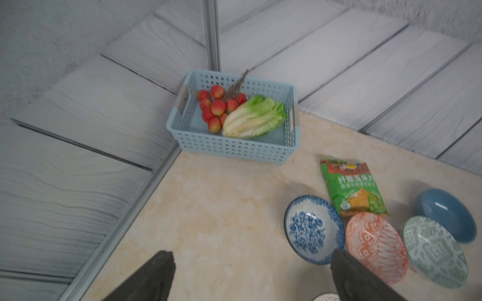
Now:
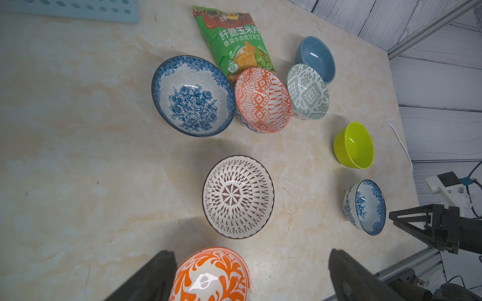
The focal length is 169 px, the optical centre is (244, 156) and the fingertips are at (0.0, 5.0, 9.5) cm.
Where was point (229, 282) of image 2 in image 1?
out of view
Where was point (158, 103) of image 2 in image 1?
[285, 223]
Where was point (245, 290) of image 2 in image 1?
out of view
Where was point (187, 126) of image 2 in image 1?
[298, 244]
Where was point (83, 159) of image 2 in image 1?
[228, 245]
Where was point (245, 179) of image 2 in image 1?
out of view
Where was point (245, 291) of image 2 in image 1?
out of view
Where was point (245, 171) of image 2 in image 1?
out of view
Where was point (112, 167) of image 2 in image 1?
[241, 256]
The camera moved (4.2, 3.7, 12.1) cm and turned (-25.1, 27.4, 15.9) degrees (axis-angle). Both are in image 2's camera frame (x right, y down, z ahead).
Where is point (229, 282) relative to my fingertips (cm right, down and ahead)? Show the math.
Same point in image 1: out of view, so can't triangulate
Estimated depth ≈ 25.6 cm
Right of the camera ≈ -2.4 cm
Down from the camera ≈ 18.0 cm
From the fingertips = (right, down, depth) - fingertips = (-2.4, 18.0, 25.6) - (0.0, 5.0, 9.5) = (-2.4, 13.0, 16.1) cm
If I closed now, would that point be between the fingertips? no
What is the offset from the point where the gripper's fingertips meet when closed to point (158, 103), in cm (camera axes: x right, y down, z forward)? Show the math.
Same point in image 1: (285, 223)
Lens distortion: small
Without the rotation = (285, 223) rotated by (25.1, -27.4, -15.9) degrees = (208, 143)
Disparity in x = 208 - 158 = 50 px
Pixels from centre = 208 - 244 = -36 px
Depth = (focal length · move right - pixels from centre · move ahead) / disparity = (169 · 4.2 - (-36) · 12.1) / 50 = (709.8 - (-435.6)) / 50 = 1145.4 / 50 = 22.9 cm
Right of the camera ≈ -11.8 cm
Down from the camera ≈ -6.7 cm
From the fingertips = (right, down, depth) - fingertips = (-11.8, -6.7, 22.9) - (0.0, 5.0, 9.5) = (-11.8, -11.7, 13.4) cm
If I closed now, would that point be between the fingertips? no
